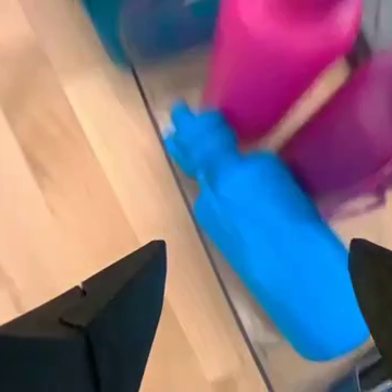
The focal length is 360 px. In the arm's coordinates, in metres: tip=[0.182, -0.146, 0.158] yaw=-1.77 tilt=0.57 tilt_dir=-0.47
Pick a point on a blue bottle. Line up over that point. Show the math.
Blue bottle: at (269, 251)
Going straight down, the gripper lands at: (206, 258)
Error right in the picture ≈ 0.034 m
Error up in the picture ≈ 0.004 m
Picture right, in the arm's axes = (cos(yaw), sin(yaw)) = (cos(-1.77), sin(-1.77)) = (-0.198, -0.980)
Picture up, in the arm's axes = (-sin(yaw), cos(yaw)) = (0.980, -0.198)
Move = error right × picture right + error up × picture up = 0.034 × (-0.198, -0.980) + 0.004 × (0.980, -0.198) = (-0.003, -0.034) m
Target = tip + move = (0.182, -0.146) + (-0.003, -0.034) = (0.179, -0.180) m
Length of the move = √((-0.003)² + (-0.034)²) = 0.034 m
Lined up to begin with (within 0.02 m)? 0.034 ≥ 0.02, so no
